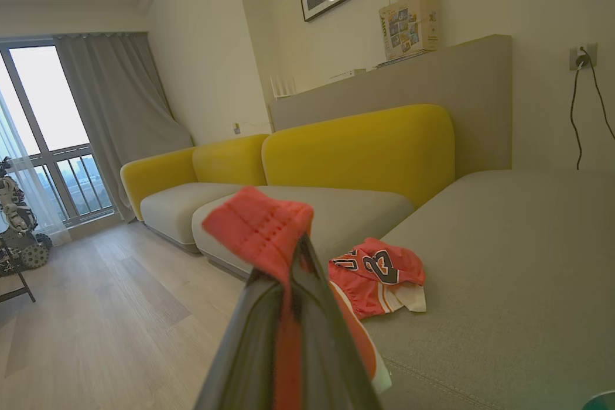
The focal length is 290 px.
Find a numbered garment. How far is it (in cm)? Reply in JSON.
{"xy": [375, 273], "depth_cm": 50.9}
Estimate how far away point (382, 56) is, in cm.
179.2
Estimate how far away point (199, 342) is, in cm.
109.4
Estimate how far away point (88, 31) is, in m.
2.961
